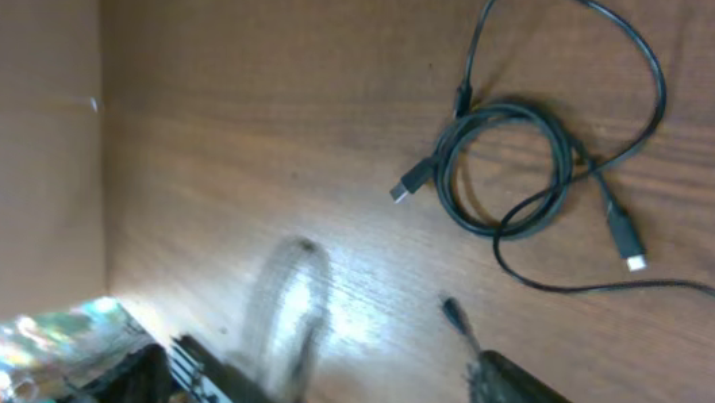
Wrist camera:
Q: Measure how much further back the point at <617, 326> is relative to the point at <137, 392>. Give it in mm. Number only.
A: 184
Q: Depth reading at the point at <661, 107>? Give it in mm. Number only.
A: 236
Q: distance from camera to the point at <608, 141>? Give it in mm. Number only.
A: 254
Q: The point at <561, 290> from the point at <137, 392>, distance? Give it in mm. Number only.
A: 261
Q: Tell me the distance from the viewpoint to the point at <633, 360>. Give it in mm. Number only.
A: 254
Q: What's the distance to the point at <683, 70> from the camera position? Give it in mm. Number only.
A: 231
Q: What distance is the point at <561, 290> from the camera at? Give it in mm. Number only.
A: 277
